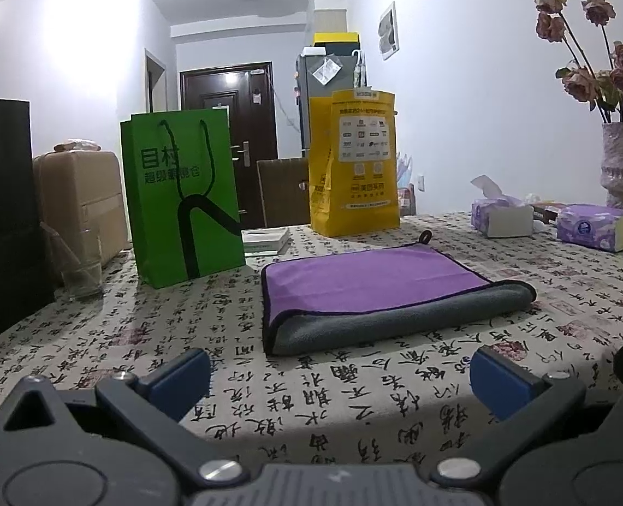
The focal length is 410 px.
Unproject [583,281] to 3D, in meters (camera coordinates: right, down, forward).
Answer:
(0.373, 0.040, 0.470)

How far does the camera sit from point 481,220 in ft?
2.559

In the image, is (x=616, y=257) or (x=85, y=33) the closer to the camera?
(x=616, y=257)

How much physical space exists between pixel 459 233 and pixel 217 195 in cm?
49.4

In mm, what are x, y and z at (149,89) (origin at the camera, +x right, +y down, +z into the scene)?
(-1734, -1706, 3822)

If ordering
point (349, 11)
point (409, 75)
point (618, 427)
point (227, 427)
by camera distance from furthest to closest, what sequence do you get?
point (349, 11), point (409, 75), point (227, 427), point (618, 427)

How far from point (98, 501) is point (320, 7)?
4.484 m

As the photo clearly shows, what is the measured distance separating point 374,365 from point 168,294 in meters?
0.357

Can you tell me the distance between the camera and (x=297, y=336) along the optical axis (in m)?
0.374

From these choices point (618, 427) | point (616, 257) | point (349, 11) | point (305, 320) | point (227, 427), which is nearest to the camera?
point (618, 427)

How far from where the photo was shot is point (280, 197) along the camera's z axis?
1.570m

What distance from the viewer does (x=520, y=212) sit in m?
0.730

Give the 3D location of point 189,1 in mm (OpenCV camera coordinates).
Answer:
(-1364, -2698, 3660)

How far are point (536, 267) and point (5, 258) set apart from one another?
789 mm

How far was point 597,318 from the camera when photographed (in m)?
0.359

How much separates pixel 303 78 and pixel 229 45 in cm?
200.7

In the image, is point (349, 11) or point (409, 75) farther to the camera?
point (349, 11)

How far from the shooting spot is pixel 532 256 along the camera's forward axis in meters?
0.605

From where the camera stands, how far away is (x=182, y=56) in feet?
15.271

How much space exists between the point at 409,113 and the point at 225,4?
2.958 m

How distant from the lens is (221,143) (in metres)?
0.652

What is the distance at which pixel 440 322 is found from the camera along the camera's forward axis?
0.396 m

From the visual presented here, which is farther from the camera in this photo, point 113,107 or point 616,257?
point 113,107
